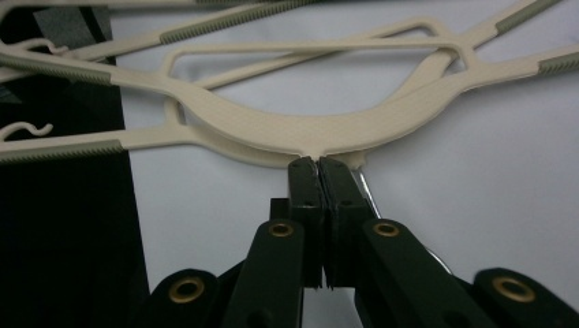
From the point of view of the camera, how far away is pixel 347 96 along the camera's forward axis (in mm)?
147

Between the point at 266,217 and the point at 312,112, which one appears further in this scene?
the point at 312,112

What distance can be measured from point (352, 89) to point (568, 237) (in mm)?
103

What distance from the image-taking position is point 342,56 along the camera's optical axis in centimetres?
16.0

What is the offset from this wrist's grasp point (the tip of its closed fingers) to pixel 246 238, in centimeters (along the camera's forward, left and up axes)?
(0.6, 2.6, -2.3)

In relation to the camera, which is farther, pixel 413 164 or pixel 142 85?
pixel 142 85

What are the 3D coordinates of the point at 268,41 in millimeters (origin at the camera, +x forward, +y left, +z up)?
(162, 11, 67)

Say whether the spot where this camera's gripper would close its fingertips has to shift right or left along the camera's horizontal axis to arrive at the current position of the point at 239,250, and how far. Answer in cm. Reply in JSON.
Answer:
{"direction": "left", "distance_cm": 2.8}

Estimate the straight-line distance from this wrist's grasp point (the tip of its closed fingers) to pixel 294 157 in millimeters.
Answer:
14

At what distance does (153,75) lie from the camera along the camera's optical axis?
14.8cm

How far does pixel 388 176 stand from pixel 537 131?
68mm

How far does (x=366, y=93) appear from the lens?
0.147 m

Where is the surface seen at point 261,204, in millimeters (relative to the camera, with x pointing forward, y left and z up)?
(124, 11, -17)

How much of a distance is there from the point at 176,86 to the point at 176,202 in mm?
53

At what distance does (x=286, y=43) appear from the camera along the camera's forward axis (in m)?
0.160

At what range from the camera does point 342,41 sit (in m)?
0.159

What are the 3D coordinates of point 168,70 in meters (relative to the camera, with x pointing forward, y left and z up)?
(0.165, 0.067, 0.052)

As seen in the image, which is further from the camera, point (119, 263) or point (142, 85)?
point (142, 85)

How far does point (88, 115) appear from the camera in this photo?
0.153 meters

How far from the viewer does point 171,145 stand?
0.143 metres

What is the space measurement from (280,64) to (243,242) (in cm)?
9.5

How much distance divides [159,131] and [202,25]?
0.259ft

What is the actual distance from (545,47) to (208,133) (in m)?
0.174

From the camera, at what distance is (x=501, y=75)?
0.134 meters

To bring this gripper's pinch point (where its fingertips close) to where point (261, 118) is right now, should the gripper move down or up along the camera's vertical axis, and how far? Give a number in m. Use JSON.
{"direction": "up", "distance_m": 0.025}
